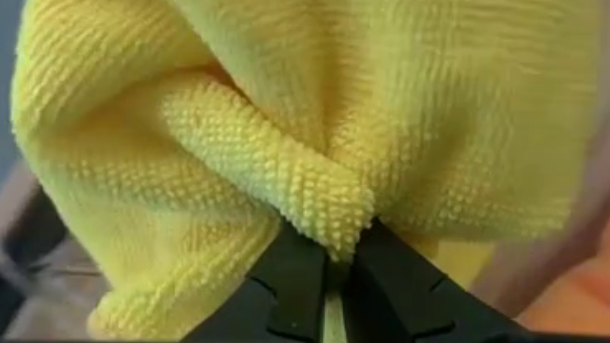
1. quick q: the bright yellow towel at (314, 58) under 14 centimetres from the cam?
yes
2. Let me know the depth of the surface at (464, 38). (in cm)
That's 9.0 centimetres.
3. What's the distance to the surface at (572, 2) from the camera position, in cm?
Approximately 9.7 centimetres.
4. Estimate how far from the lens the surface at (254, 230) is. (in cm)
Roughly 9.7 centimetres from the viewpoint.
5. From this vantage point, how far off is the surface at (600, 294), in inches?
About 8.2 inches.
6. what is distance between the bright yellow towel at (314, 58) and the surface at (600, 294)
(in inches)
Roughly 6.8 inches.
